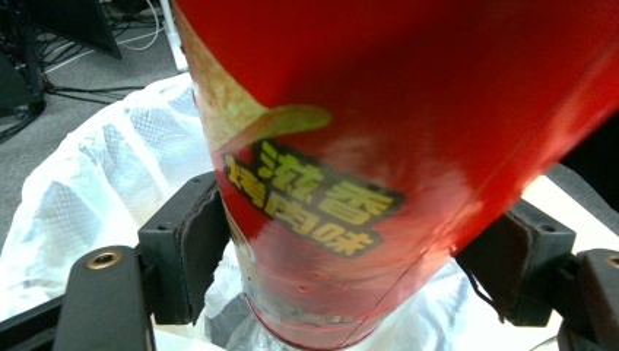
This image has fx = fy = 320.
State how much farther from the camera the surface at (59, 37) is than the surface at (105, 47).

248 mm

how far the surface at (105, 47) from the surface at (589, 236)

1909 mm

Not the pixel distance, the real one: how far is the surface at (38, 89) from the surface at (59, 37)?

586 mm

